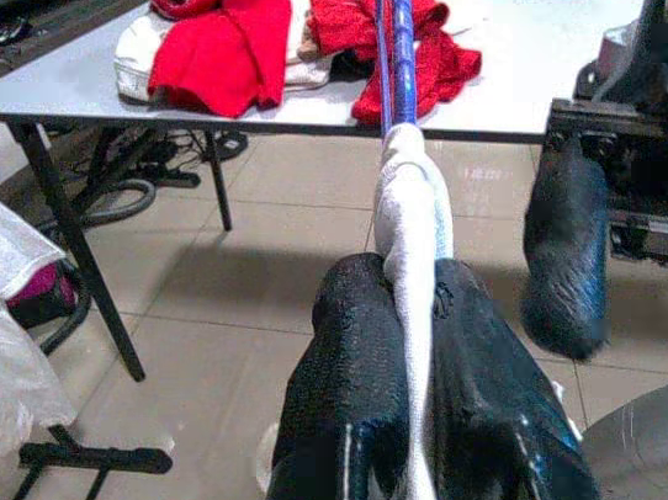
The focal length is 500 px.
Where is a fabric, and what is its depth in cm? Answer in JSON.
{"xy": [222, 58], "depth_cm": 66.9}
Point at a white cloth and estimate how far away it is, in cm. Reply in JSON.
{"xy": [413, 228], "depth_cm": 8.2}
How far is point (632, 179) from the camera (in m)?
0.15
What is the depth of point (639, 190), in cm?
14.5
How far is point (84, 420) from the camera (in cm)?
102.6
